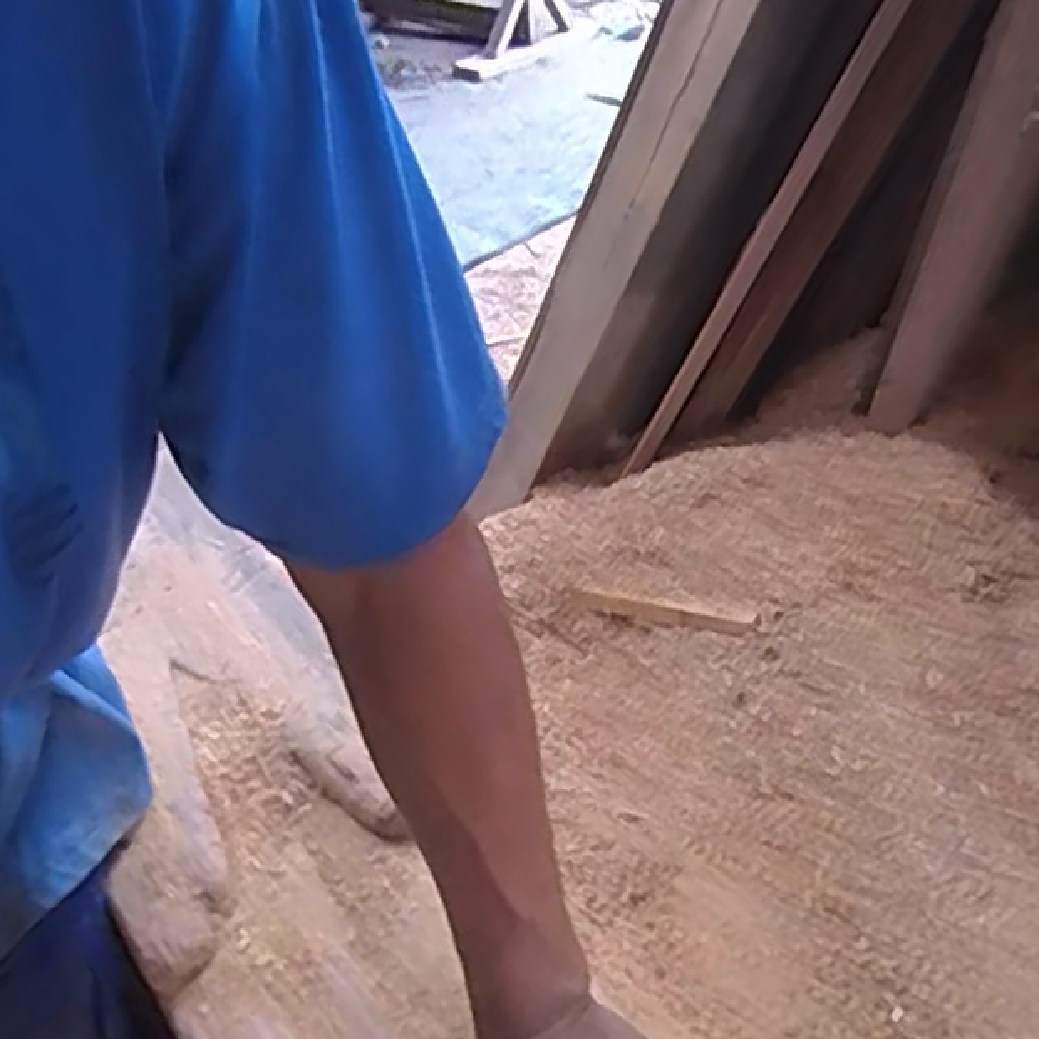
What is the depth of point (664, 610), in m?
1.052
